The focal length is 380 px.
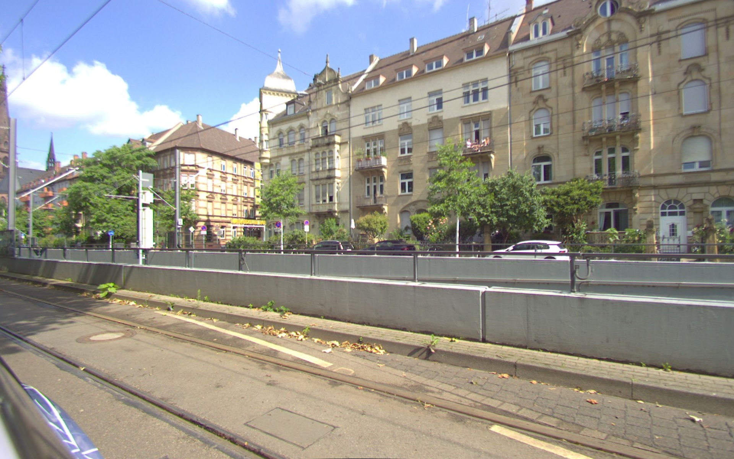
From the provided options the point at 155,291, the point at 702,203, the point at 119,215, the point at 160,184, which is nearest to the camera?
the point at 155,291

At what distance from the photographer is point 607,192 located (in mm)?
26541

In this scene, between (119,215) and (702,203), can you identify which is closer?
(702,203)

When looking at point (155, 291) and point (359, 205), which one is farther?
point (359, 205)

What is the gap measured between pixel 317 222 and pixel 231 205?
30258 millimetres

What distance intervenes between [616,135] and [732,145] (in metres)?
5.93

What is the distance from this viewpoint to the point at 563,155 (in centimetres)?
2831

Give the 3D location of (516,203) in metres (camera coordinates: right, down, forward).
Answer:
(9.68, -1.48, 23.84)

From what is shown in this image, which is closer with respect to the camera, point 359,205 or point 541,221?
point 541,221

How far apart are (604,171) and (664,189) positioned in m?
3.63

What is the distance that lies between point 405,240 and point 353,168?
966cm

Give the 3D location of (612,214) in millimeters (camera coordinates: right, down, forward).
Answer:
(17481, -970, 26589)

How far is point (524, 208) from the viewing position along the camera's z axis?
77.3ft

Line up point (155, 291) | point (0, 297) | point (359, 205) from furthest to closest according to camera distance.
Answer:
point (359, 205) → point (0, 297) → point (155, 291)

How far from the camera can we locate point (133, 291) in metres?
10.1

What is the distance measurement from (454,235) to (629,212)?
11.7m

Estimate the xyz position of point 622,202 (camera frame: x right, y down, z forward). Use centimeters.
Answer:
(1795, -175, 2626)

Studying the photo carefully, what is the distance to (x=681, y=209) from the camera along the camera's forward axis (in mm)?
24485

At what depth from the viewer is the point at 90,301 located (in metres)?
10.0

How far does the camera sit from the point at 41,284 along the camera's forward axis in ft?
43.8

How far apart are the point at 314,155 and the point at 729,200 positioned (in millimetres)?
33776

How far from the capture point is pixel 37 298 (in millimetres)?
10847

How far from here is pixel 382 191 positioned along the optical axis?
3776 cm
